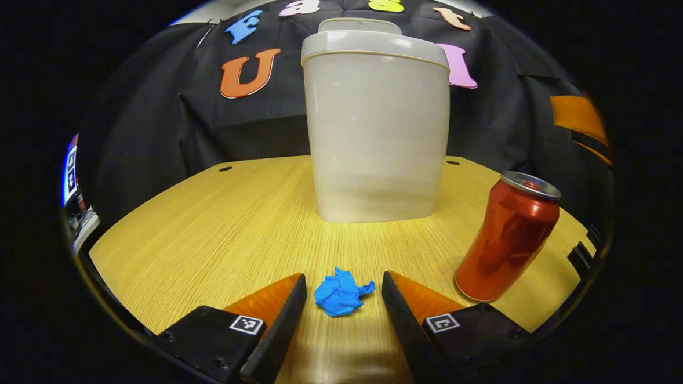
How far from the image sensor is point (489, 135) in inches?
22.77

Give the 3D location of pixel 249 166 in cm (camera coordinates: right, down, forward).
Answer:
(-31.8, -10.4, 57.7)

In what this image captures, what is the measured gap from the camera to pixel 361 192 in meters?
0.221

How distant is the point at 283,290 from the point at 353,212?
5.71 inches

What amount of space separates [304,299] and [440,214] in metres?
0.231

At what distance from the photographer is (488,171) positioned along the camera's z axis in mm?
480

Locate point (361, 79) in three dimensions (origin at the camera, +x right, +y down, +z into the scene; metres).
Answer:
(0.019, -0.133, 0.159)

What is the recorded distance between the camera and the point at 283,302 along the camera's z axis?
95 mm

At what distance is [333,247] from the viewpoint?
19.6cm

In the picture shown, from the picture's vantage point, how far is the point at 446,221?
0.233m

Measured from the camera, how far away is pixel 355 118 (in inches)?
7.08

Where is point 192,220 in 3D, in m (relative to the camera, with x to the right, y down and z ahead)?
(-0.259, 0.050, 0.240)

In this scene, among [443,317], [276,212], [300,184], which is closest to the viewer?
[443,317]

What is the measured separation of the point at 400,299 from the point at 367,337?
4.4cm

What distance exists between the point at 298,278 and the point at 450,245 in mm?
175

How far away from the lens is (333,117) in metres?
0.180

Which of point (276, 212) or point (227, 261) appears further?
point (276, 212)

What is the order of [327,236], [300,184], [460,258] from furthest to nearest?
1. [300,184]
2. [327,236]
3. [460,258]

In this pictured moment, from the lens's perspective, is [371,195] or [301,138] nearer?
[371,195]

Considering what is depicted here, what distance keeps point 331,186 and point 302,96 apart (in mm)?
571

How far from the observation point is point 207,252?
17.2 centimetres

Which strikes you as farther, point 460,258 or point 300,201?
point 300,201

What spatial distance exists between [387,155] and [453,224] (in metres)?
0.148
